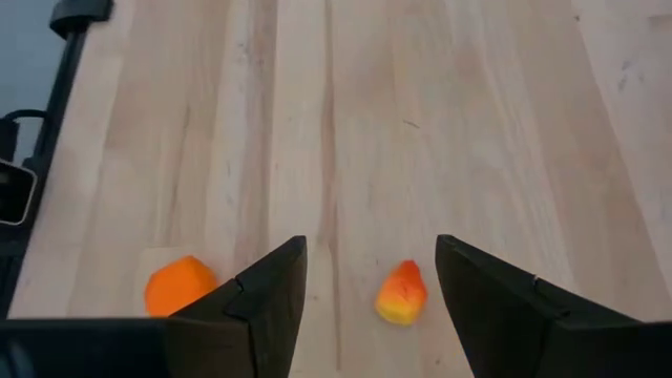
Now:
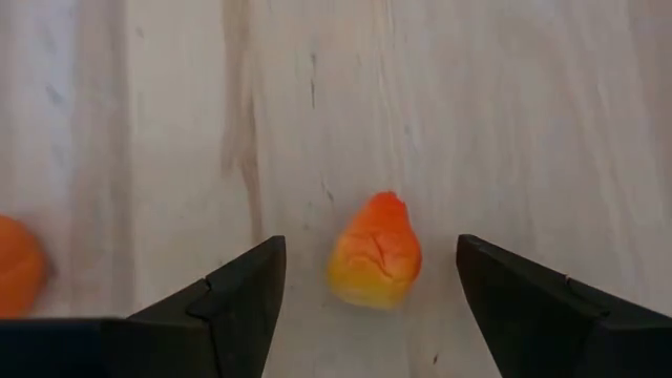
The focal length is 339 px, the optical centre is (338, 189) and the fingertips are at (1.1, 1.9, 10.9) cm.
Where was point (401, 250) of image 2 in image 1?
[416, 291]
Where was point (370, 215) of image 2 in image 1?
[399, 272]
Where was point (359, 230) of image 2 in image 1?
[394, 280]
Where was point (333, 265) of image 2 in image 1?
[380, 297]
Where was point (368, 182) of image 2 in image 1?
[398, 255]
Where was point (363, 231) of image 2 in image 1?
[396, 280]
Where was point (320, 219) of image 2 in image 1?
[371, 275]
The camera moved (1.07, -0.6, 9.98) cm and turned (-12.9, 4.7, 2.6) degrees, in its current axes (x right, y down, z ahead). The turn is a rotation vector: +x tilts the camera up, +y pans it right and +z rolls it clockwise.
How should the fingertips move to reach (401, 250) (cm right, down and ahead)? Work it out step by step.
Match in image 1: (416, 291)
Lens distortion: small
Without the rotation = (416, 291) rotated by (12.9, -4.7, -2.6) degrees = (387, 208)
Disparity in y = 208 - 250 = -42 px
Pixels from centre = 208 - 189 = 19 px
Depth = (focal length × move down - pixels from centre × move ahead) / disparity = (339 × (-0.6) - 19 × 9.98) / (-42) = (-203.4 - 189.62) / (-42) = -393.02 / (-42) = 9.4 cm
Right of the camera = (x - centre x) × depth / focal length = (401 - 338) × 9.4 / 339 = 1.7 cm
Down from the camera = (y - centre y) × depth / focal length = (250 - 189) × 9.4 / 339 = 1.7 cm
Offset = (right, down, depth) - fingertips = (1.7, 1.7, 9.4) - (1.1, 1.9, 10.9) = (0.6, -0.2, -1.5) cm
Would closing now pinch that exact spot? yes
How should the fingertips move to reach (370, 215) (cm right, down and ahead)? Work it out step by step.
Match in image 1: (399, 272)
Lens distortion: small
Without the rotation = (399, 272) rotated by (12.9, -4.7, -2.6) degrees = (371, 191)
Disparity in y = 191 - 215 = -24 px
Pixels from centre = 191 - 189 = 2 px
Depth = (focal length × move down - pixels from centre × move ahead) / disparity = (339 × (-0.6) - 2 × 9.98) / (-24) = (-203.4 - 19.96) / (-24) = -223.36 / (-24) = 9.3 cm
Right of the camera = (x - centre x) × depth / focal length = (370 - 338) × 9.3 / 339 = 0.9 cm
Down from the camera = (y - centre y) × depth / focal length = (215 - 189) × 9.3 / 339 = 0.7 cm
Offset = (right, down, depth) - fingertips = (0.9, 0.7, 9.3) - (1.1, 1.9, 10.9) = (-0.2, -1.2, -1.6) cm
Would closing now pinch that exact spot? maybe
